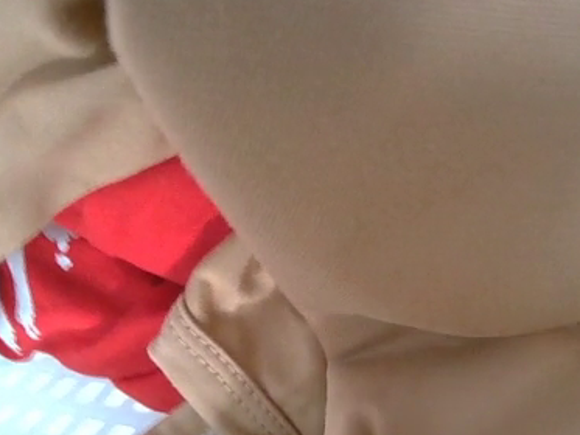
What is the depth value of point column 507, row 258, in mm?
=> 97 millimeters
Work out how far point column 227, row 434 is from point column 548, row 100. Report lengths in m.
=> 0.079 meters
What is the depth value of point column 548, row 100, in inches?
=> 3.5 inches
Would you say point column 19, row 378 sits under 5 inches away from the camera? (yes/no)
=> no
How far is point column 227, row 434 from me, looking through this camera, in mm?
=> 111 millimeters
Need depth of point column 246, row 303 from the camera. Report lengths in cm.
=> 11.5 centimeters
